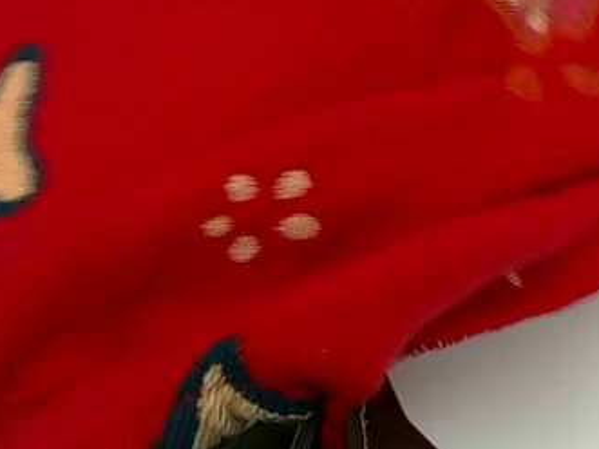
distance from camera to the point at column 558, row 440 (metres): 0.320
sensor-to-point at column 594, row 384 distance (metres): 0.320
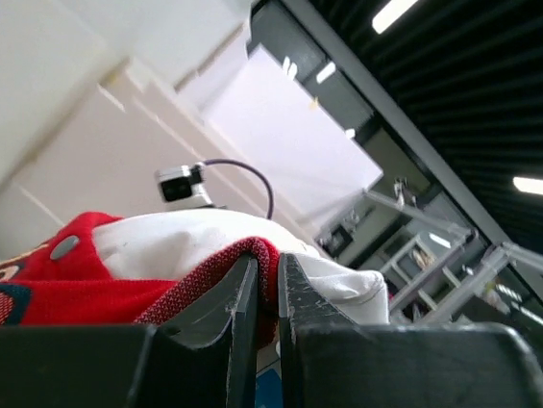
distance from camera to the point at column 361, row 123 (metres): 4.151
sensor-to-point at column 143, row 84 distance (metres): 1.053
